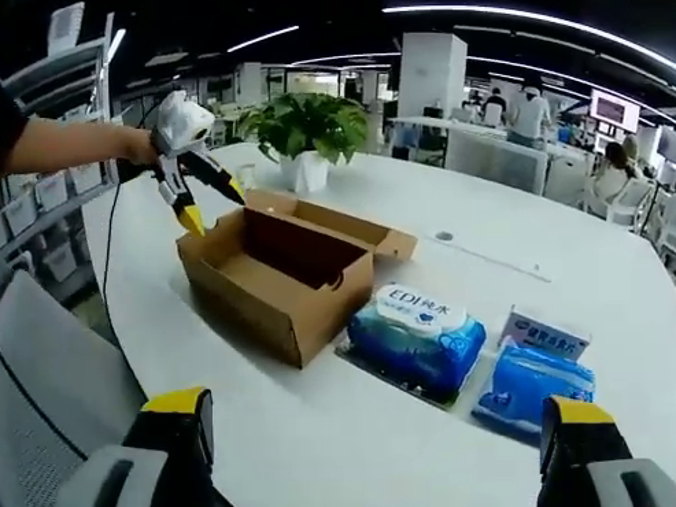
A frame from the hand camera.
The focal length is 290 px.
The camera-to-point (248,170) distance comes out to 853 mm.
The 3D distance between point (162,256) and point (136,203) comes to 570 mm.
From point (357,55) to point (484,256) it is 6281 mm.
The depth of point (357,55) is 5142 mm.
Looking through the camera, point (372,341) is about 316 mm away.
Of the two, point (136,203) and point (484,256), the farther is point (136,203).
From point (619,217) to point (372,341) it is 2619 mm.
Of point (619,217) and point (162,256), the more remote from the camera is point (619,217).
